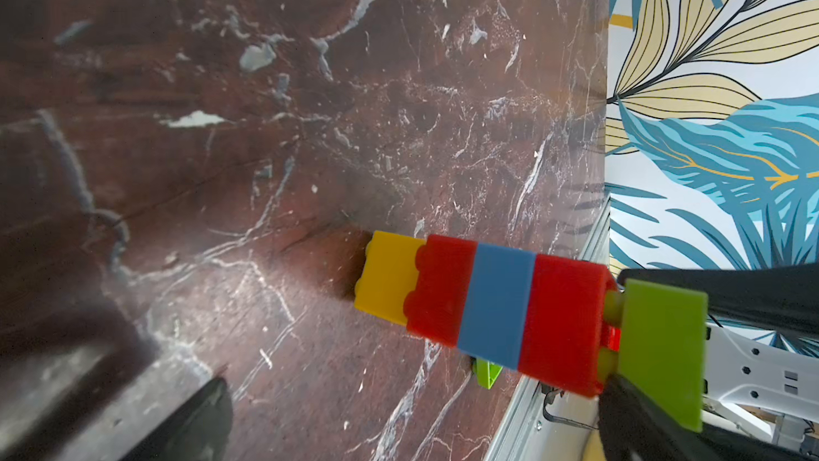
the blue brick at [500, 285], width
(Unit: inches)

0.8 inches

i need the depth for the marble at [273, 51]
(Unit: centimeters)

12.6 centimeters

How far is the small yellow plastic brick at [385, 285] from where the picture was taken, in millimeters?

154 millimeters

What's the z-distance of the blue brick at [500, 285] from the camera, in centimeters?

12.5 centimeters

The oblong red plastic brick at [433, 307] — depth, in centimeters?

13.6 centimeters

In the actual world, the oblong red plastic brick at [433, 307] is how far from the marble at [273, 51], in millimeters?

100 millimeters

